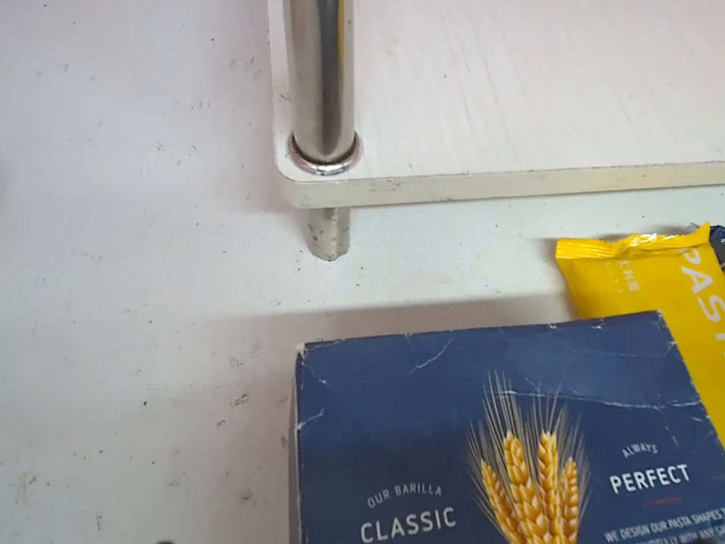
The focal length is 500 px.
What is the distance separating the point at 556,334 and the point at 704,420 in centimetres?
5.7

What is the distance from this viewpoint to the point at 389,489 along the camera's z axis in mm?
145

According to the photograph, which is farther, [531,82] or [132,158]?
[132,158]

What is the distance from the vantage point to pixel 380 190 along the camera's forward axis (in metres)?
0.217

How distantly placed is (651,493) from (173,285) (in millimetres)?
221

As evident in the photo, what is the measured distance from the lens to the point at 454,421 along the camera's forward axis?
156mm

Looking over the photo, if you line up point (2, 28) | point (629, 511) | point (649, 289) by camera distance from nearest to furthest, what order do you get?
point (629, 511)
point (649, 289)
point (2, 28)

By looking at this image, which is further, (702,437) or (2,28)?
(2,28)

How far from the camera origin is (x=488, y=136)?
227 mm

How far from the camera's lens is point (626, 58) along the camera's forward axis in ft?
0.868

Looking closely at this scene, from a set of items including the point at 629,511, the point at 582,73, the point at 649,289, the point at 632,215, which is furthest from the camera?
the point at 632,215

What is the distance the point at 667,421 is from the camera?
157mm

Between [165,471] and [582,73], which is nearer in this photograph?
[165,471]

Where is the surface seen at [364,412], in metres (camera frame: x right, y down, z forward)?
(0.002, 0.041, 0.157)

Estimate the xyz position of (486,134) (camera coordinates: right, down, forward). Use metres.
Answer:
(0.059, -0.060, 0.228)

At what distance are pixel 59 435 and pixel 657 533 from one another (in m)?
0.226

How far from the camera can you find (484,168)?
217 mm

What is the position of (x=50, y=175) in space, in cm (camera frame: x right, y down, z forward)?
(-16.0, -4.6, 28.8)

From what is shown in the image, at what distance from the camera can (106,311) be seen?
0.248m

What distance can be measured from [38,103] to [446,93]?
0.770 ft

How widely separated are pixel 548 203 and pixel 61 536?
0.278 meters

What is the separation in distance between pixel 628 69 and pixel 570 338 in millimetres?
170

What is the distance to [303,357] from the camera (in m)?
0.165
